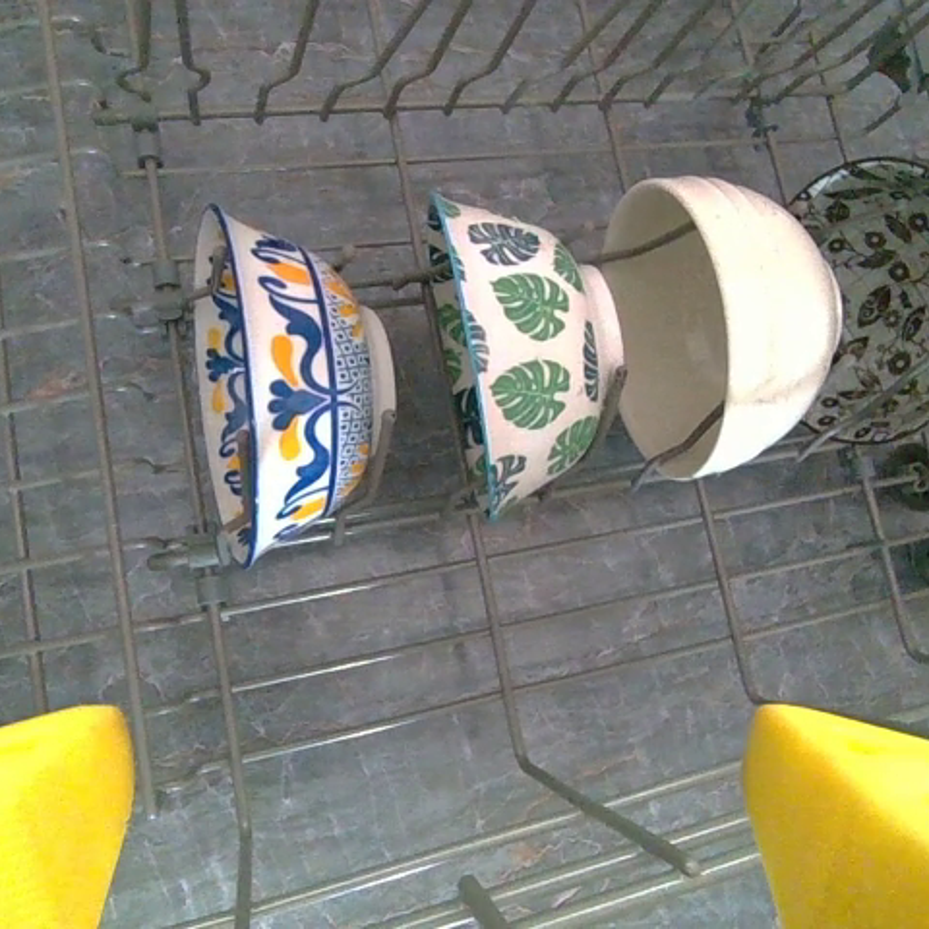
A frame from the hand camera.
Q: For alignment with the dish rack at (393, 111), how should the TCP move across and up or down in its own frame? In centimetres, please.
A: left by 2.2, then up by 6.4
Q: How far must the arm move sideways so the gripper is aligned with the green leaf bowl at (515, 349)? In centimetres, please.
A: right by 2.3
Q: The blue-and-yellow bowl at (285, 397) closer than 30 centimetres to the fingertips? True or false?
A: true
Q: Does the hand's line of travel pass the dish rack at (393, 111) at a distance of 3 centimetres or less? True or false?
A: false
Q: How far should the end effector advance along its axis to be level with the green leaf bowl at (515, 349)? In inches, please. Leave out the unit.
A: 6.0
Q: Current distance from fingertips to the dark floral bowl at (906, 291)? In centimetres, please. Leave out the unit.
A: 34.8
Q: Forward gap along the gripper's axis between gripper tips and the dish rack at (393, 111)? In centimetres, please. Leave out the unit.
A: 34.5
